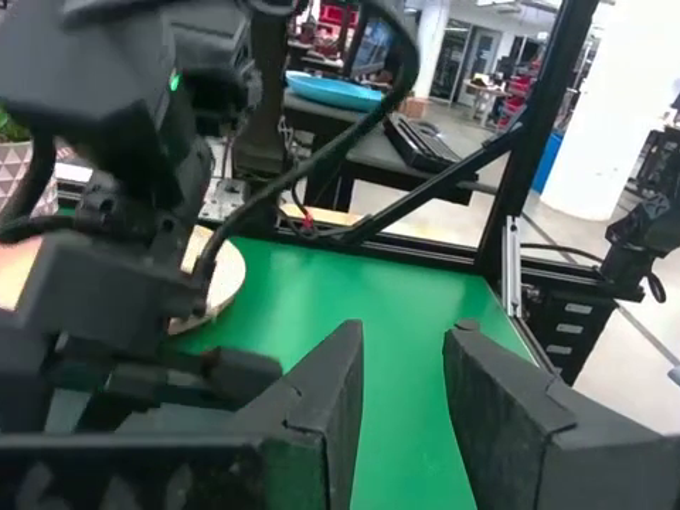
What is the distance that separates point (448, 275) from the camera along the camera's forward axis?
712 mm

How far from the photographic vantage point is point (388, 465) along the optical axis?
364mm

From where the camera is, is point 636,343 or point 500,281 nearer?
point 500,281

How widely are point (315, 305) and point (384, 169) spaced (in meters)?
0.58

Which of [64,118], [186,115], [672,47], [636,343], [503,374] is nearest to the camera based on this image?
[503,374]

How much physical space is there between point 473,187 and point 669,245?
0.43 meters

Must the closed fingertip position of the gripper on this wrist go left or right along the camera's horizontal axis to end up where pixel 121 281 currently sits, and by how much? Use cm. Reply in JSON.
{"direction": "left", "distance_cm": 10.5}

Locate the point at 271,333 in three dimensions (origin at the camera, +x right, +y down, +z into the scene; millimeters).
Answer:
(-72, 84, 490)

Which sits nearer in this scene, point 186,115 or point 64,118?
point 64,118

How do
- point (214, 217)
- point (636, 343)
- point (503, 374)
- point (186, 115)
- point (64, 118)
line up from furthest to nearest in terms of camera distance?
point (636, 343)
point (214, 217)
point (186, 115)
point (64, 118)
point (503, 374)

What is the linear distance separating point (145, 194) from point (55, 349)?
0.08 metres

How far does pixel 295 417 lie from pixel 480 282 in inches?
27.28

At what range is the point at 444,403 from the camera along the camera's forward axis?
44.3 cm

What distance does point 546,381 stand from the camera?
7.2 centimetres

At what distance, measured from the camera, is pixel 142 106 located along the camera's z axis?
17.2 cm

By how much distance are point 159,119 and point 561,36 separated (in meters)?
0.57

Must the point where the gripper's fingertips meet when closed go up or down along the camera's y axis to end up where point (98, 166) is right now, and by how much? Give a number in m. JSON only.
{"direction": "up", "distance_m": 0.056}

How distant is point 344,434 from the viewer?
0.247ft

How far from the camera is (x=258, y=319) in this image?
0.51 metres

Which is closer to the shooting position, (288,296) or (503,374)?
(503,374)

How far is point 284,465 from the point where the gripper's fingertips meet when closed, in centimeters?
7.1

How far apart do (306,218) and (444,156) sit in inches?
18.87

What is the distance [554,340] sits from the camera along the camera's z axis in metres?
0.79

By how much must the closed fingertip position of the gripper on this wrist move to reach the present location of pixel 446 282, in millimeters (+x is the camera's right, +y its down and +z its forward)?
(147, 22, 581)

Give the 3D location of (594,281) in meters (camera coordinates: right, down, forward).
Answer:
(0.444, 0.046, 0.776)

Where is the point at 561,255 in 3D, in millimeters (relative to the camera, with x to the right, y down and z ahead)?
(423, 1, 851)

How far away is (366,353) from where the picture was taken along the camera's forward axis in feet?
1.61
